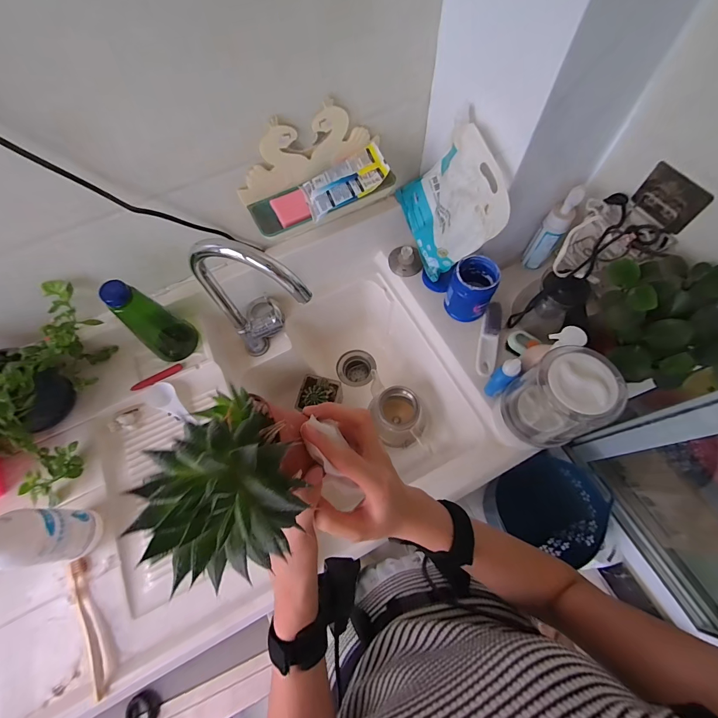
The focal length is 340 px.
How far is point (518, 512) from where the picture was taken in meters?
1.48

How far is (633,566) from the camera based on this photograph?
3.858 ft

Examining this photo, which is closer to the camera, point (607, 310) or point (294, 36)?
point (294, 36)

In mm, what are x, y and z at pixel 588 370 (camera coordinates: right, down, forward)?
(327, 16, 479)

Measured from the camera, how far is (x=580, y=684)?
228 millimetres

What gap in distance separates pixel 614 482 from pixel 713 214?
107.2cm

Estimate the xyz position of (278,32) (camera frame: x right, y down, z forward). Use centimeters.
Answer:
(-10.8, -43.7, 44.9)

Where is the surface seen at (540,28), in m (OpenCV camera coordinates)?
(0.220, -0.400, 0.406)

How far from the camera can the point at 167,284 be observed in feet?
2.19

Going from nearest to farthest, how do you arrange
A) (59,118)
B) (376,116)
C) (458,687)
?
1. (458,687)
2. (59,118)
3. (376,116)

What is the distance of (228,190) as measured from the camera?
567 mm

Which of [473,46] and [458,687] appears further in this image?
[473,46]

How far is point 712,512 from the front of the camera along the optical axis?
1.12 metres

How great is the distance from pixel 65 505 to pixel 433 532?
2.013 feet

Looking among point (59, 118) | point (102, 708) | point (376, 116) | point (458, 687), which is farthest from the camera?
point (376, 116)

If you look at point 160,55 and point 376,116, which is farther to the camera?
point 376,116

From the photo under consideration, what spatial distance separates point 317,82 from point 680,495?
165.5 centimetres

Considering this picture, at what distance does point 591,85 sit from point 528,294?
0.35 meters

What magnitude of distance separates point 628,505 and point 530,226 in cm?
111.6

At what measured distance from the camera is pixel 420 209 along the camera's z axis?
2.318ft

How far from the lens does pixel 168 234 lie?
627mm

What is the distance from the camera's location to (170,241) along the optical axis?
2.083 feet

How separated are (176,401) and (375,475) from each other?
0.53 meters
